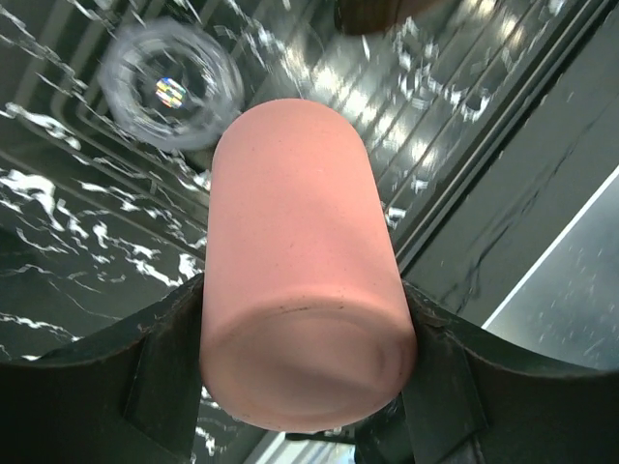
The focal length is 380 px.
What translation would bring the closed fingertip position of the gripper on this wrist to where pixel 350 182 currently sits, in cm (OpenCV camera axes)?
(1.6, -3.8, -1.6)

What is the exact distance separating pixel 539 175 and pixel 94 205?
0.421 m

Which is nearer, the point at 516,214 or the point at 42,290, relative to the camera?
the point at 42,290

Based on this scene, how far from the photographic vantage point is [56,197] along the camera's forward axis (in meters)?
0.313

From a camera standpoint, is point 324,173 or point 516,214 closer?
point 324,173

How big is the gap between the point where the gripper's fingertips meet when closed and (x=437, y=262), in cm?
28.0

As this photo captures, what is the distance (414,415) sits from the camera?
107 mm

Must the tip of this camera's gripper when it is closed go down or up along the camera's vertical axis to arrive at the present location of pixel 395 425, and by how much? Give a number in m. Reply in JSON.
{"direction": "down", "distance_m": 0.130}

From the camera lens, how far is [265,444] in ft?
1.448

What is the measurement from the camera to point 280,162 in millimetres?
131

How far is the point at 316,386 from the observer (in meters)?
0.102

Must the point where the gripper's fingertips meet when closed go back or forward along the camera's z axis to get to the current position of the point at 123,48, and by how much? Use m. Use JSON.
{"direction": "forward", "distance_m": 0.042}

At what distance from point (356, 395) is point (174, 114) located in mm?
174

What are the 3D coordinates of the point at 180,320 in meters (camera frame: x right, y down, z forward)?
(-0.035, 0.022, 0.099)

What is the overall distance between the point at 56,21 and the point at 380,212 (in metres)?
0.291

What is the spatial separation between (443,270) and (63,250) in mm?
365

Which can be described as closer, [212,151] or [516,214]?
[212,151]

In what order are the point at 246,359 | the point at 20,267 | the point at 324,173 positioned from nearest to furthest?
the point at 246,359 → the point at 324,173 → the point at 20,267

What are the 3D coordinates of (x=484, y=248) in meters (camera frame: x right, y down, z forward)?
(0.182, 0.014, 0.395)

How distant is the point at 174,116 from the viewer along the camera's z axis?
0.677 ft

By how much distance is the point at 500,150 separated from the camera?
366mm

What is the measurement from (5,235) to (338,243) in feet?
1.119

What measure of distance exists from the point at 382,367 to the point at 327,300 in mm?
29

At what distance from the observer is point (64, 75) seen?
11.23 inches

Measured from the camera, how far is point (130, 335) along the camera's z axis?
0.275 ft

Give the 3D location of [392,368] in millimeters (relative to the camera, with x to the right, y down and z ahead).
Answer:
(22, 36, 102)

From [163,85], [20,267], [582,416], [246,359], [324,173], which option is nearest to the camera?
[582,416]
